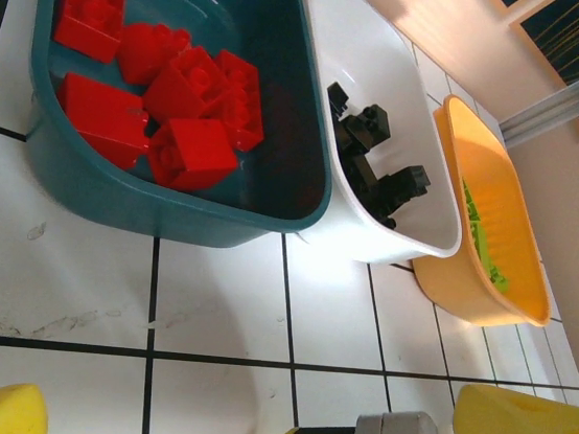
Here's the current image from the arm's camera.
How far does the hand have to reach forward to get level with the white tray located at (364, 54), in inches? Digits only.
15.3
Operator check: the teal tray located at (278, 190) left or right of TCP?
right
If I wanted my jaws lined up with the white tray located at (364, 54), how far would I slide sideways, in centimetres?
right by 11.8
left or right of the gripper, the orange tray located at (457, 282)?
right
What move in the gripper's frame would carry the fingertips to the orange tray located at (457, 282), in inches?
right by 7.4, down by 4.4, forward by 9.7
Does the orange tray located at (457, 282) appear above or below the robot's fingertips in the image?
above
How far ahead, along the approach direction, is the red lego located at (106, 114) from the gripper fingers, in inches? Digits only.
5.4
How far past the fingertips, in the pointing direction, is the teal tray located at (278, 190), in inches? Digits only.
7.5
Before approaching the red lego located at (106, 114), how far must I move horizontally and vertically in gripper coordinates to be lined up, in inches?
left by 2.7, up by 1.7
